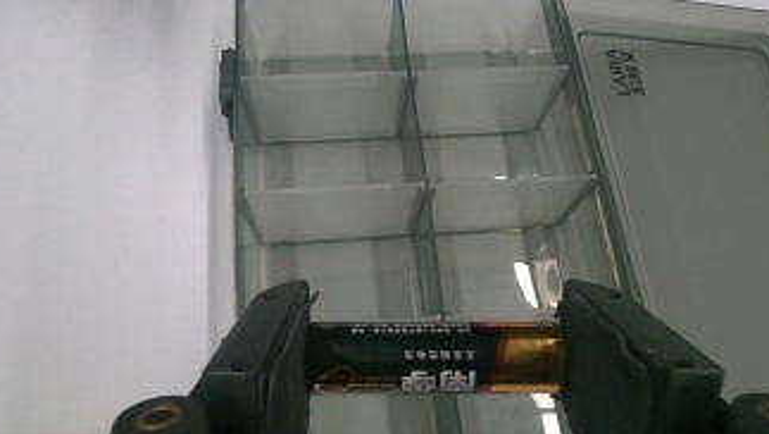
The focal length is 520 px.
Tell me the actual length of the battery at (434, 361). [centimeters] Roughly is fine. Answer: Maybe 4 centimeters.
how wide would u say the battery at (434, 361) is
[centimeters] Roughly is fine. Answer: Best guess: 1 centimeter.
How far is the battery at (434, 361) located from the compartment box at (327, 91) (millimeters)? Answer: ~149 millimeters
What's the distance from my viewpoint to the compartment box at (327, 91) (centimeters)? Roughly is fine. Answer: That's 20 centimeters.
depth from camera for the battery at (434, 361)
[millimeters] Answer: Roughly 84 millimeters.
